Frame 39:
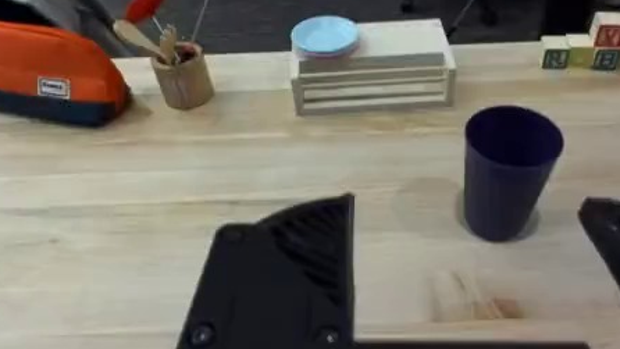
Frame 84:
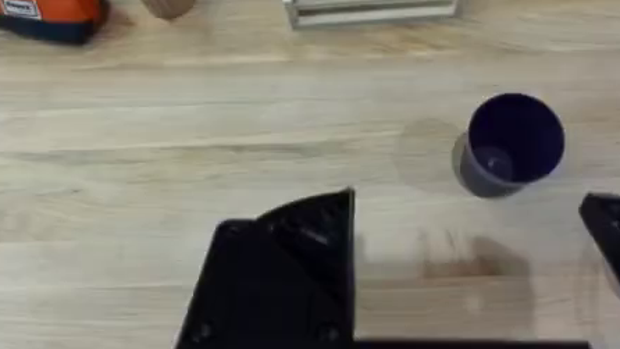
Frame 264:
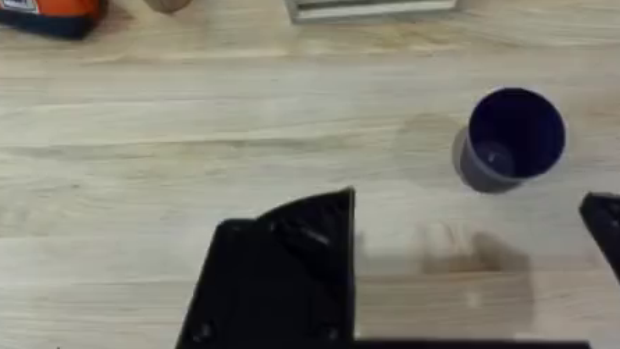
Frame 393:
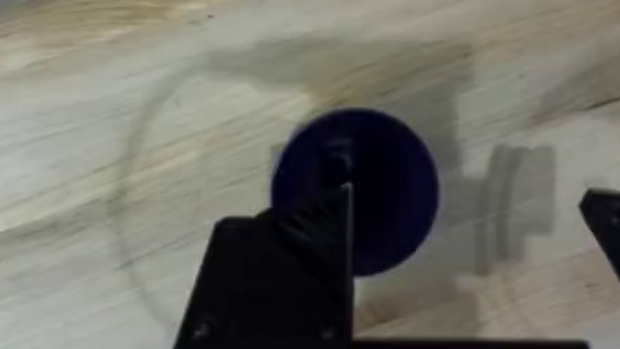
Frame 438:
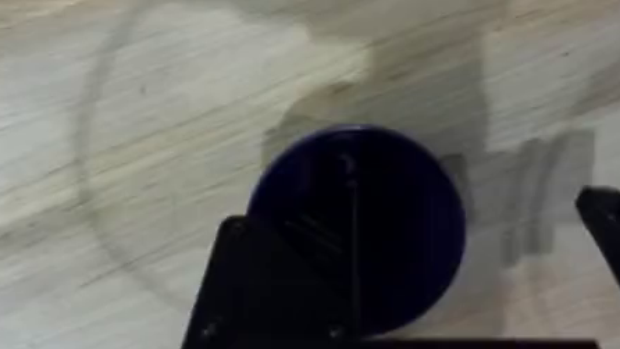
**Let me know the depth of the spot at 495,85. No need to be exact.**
0.26 m.

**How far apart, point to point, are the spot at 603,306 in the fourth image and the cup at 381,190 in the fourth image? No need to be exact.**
0.21 m.

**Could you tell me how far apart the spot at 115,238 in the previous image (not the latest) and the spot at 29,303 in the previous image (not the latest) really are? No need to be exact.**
0.07 m.

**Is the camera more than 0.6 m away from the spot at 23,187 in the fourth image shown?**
No.

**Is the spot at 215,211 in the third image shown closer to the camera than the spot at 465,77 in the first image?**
Yes.

